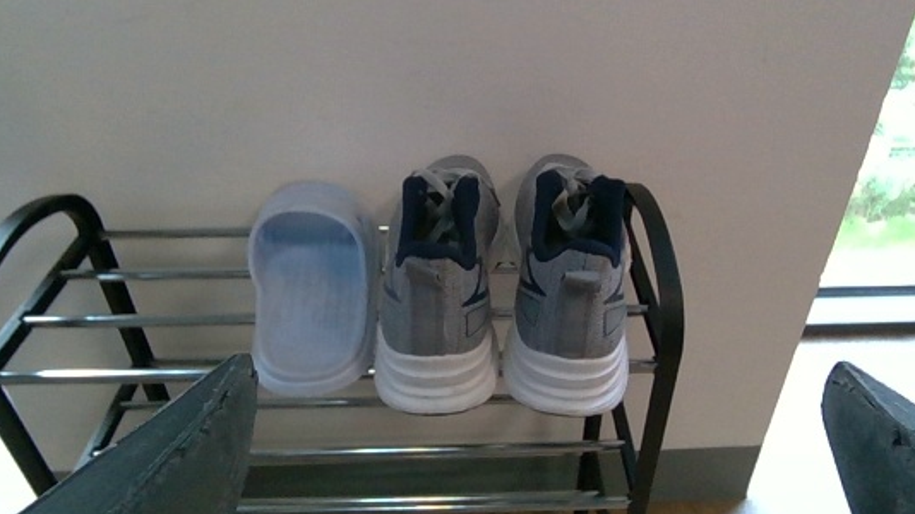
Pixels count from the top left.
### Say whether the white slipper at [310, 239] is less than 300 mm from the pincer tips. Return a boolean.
false

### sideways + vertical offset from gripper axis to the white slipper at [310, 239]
left by 143 mm / down by 202 mm

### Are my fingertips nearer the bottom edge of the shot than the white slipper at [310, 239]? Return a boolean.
true

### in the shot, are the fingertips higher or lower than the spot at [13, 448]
higher

